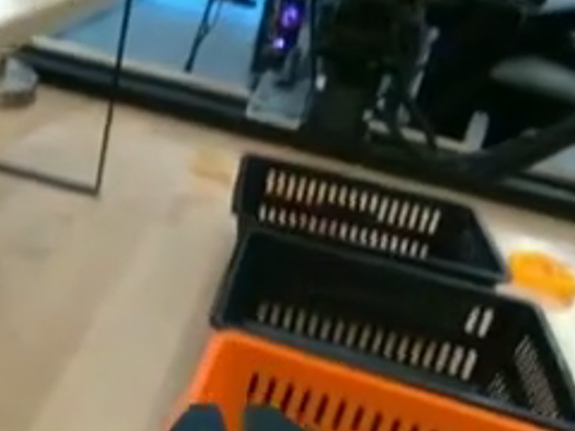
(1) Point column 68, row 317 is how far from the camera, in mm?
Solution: That's 383 mm.
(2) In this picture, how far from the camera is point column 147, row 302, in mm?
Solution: About 417 mm from the camera.
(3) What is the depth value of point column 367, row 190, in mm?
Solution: Approximately 531 mm.
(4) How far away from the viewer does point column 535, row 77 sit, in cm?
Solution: The camera is 102.6 cm from point column 535, row 77.
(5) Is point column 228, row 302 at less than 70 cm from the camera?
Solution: yes
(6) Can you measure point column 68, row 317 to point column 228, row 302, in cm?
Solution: Around 10.2 cm.
